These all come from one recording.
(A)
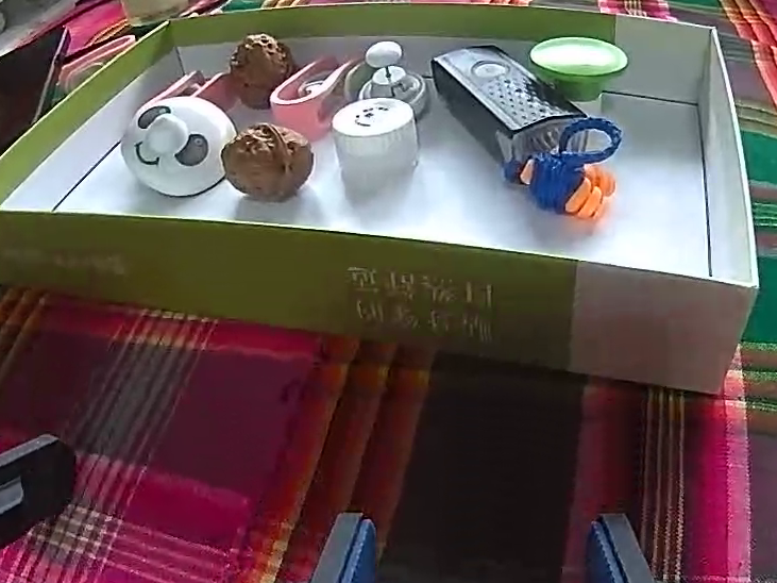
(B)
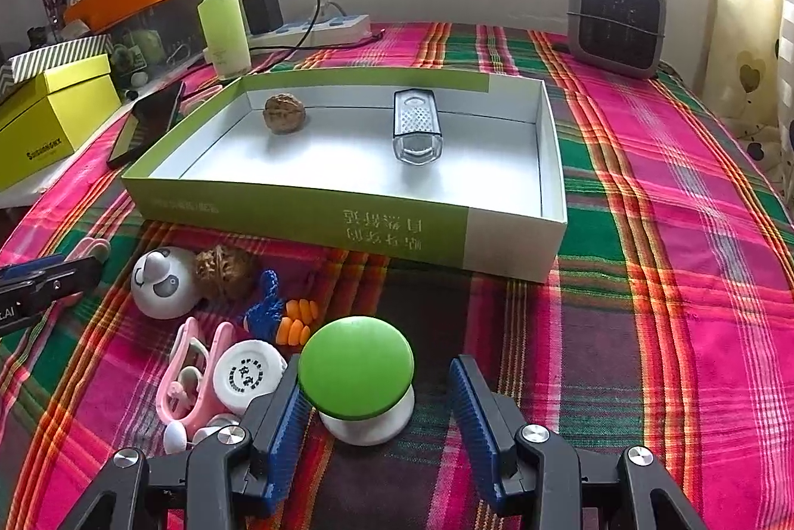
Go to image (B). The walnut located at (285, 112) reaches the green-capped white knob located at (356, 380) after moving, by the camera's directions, 2.3 in right, 5.5 in down and 5.2 in back.
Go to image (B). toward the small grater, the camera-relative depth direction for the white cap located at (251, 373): farther
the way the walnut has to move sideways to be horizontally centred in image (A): right.
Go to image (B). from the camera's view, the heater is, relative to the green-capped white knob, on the right.
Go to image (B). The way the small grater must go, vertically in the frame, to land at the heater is up.
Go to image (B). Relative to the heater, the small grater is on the left in the image.
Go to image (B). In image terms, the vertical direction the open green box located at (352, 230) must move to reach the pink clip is down.
